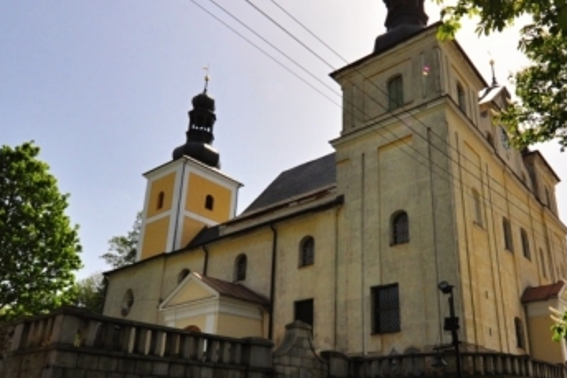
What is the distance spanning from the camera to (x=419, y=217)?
852 inches

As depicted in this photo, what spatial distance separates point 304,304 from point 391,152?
27.0 feet

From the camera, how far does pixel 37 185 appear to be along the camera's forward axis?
31.5 metres

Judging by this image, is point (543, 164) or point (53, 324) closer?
point (53, 324)

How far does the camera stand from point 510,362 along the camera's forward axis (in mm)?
15241

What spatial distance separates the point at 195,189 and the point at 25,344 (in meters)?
27.7

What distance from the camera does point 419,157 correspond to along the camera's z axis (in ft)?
74.6

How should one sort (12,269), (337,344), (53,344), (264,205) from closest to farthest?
1. (53,344)
2. (337,344)
3. (12,269)
4. (264,205)

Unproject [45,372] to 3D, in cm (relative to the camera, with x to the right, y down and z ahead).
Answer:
(-431, 340, 1029)

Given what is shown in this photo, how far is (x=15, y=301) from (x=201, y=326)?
35.2 ft

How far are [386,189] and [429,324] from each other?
22.0ft

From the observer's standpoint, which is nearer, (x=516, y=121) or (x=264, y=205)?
(x=516, y=121)

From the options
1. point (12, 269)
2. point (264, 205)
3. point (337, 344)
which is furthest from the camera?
point (264, 205)

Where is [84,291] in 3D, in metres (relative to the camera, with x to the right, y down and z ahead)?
(-17.61, 9.41, 50.45)

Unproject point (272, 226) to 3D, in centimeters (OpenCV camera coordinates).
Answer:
(-45, 202, 2772)

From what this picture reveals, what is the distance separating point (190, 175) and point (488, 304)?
2439 cm

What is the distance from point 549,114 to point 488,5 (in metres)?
5.62

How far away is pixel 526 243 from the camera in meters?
27.0

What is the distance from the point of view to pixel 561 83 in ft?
35.1

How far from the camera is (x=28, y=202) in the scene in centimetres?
3106

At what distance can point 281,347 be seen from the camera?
48.1 feet

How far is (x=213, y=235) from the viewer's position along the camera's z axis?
36.8 m

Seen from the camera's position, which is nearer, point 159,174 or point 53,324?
point 53,324
